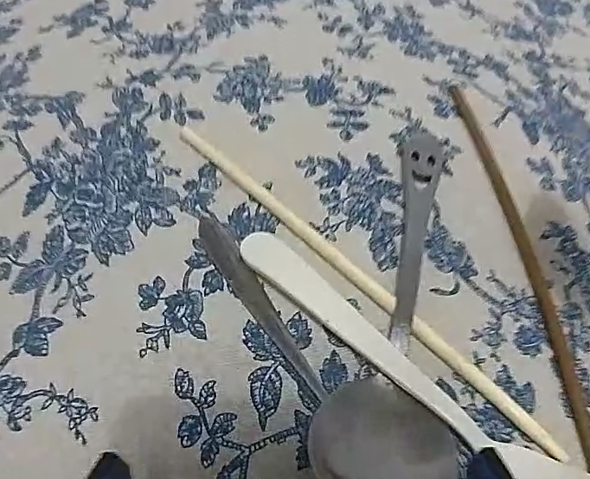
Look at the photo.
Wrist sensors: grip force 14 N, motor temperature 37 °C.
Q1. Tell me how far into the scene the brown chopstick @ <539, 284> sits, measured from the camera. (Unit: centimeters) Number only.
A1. 18.5

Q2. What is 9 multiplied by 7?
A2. 63

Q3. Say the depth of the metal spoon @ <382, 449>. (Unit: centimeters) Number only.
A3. 13.0

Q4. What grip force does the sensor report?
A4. 14 N

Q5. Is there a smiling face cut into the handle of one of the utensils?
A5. Yes, there is.

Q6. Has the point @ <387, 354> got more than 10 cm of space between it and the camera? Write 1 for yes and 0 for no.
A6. 1

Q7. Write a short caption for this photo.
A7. Assorted utensils and sticks lie on a blue-and-white floral cloth.

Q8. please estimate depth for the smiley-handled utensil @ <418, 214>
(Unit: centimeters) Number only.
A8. 20.3

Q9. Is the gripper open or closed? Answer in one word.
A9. Open

